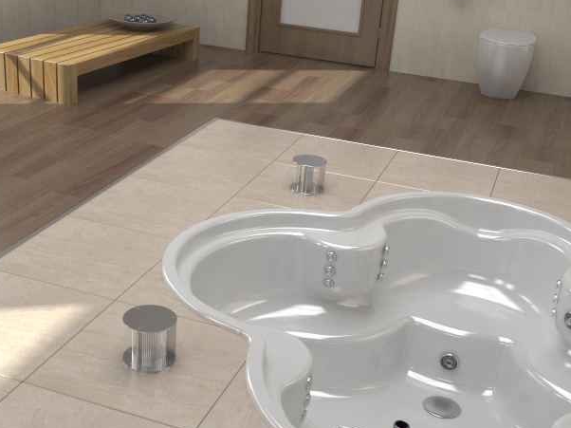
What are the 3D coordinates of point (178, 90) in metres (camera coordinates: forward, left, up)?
(5.02, 0.64, 0.74)

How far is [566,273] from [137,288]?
5.31ft

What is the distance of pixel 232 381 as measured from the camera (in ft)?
7.51

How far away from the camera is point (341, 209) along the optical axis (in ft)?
11.5

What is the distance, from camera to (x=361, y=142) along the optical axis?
433cm

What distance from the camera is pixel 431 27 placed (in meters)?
5.70

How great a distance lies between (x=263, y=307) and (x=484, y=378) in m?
0.95

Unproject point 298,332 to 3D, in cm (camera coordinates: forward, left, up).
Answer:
(333, -5, -47)

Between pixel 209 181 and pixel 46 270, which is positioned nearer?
pixel 46 270

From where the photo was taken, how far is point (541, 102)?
5376mm

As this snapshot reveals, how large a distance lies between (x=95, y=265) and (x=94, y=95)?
216cm

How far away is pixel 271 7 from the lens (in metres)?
6.01

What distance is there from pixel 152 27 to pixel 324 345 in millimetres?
2918

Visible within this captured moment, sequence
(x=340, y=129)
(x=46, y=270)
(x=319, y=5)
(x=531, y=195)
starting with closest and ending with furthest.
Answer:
(x=46, y=270), (x=531, y=195), (x=340, y=129), (x=319, y=5)

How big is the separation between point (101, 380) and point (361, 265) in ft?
4.44

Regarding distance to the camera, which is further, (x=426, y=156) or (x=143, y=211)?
(x=426, y=156)

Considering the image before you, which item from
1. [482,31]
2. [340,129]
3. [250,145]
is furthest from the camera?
[482,31]

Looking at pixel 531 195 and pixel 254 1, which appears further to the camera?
pixel 254 1

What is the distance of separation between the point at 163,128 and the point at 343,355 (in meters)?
1.64

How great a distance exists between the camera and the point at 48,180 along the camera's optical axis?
353 cm

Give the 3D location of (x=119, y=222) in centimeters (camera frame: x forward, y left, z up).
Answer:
(320, 64, -3)

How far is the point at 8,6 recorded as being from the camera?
17.5 ft

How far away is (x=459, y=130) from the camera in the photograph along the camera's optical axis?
4683 millimetres
